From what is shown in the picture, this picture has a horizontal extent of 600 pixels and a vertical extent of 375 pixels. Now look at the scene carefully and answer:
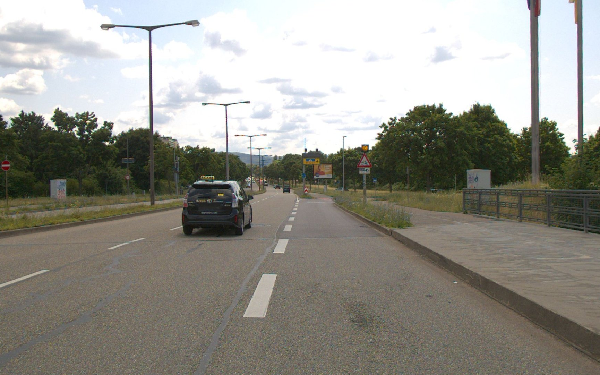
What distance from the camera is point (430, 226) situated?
1769 centimetres

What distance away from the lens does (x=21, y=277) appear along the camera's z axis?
8.81m

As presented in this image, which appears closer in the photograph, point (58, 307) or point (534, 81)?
point (58, 307)

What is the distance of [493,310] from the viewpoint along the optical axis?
6.93 meters

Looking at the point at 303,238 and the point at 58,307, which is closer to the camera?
the point at 58,307

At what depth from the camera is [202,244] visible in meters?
13.5

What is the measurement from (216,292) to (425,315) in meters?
2.90

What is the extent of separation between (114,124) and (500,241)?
240ft

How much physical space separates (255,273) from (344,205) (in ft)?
98.0

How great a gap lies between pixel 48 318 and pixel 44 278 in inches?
103

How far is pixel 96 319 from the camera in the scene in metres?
6.18

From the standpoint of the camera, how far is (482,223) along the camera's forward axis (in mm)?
17936

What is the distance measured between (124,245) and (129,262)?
300 centimetres

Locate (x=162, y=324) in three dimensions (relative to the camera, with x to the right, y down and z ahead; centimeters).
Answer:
(-147, 139, 600)

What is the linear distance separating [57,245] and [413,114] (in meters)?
66.8

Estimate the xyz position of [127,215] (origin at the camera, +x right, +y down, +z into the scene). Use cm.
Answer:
(-762, 117, 2473)

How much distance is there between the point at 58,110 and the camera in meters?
75.9

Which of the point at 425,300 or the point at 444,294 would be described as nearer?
the point at 425,300

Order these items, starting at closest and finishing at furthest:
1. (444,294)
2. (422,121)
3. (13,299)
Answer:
(13,299), (444,294), (422,121)

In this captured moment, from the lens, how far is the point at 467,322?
6297 millimetres

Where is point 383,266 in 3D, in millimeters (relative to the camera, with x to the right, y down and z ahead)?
(1552, 1408, 10447)

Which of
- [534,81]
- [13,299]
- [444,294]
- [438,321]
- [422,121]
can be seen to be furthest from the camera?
[422,121]

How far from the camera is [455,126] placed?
248 feet
